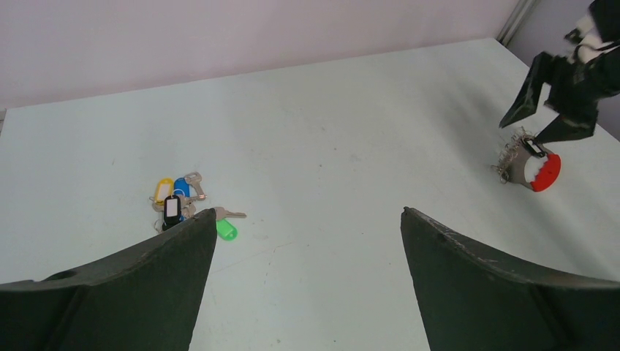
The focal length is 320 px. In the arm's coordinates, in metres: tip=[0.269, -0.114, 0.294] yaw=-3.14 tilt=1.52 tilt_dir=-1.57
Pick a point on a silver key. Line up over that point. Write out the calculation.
Silver key: pixel (222, 213)
Spot straight below the gripper: (291, 334)
Offset right in the picture ≈ -0.108 m
Offset up in the picture ≈ 0.159 m
Picture right, in the arm's axes = (cos(yaw), sin(yaw)) = (cos(-3.14), sin(-3.14)) = (-1.000, -0.002)
Picture up, in the arm's axes = (-sin(yaw), cos(yaw)) = (0.002, -1.000)
Move = offset right × picture right + offset up × picture up = -0.108 × (-1.000, -0.002) + 0.159 × (0.002, -1.000) = (0.108, -0.159) m
New position = tip + move = (0.269, -0.114) + (0.108, -0.159) = (0.377, -0.273) m
Distance to move = √(0.108² + (-0.159)²) = 0.192 m
Lined up to begin with (within 0.02 m)? 0.192 ≥ 0.02, so no
